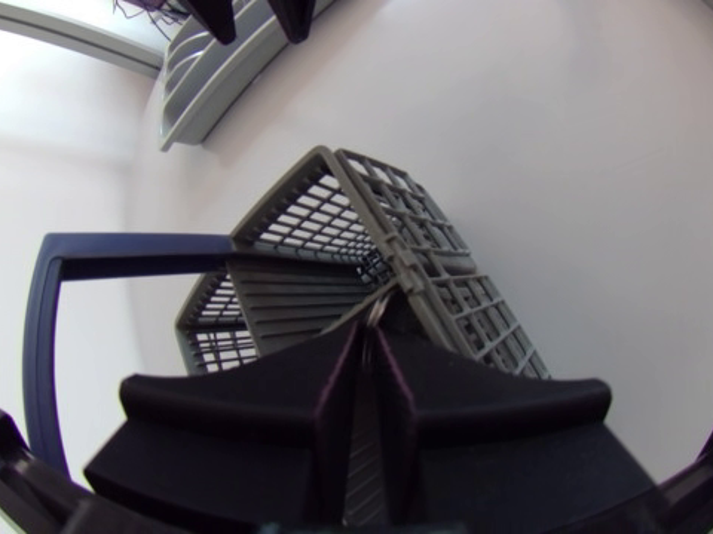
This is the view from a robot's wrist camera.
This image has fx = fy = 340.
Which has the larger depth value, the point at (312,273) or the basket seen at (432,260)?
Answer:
The point at (312,273).
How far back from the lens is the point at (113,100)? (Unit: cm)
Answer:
About 74.8 centimetres.
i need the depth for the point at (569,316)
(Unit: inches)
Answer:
About 6.5 inches.
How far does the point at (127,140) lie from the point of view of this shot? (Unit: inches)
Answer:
About 29.3 inches.
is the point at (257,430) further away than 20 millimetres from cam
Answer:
Yes.
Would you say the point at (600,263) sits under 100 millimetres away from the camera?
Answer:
No.
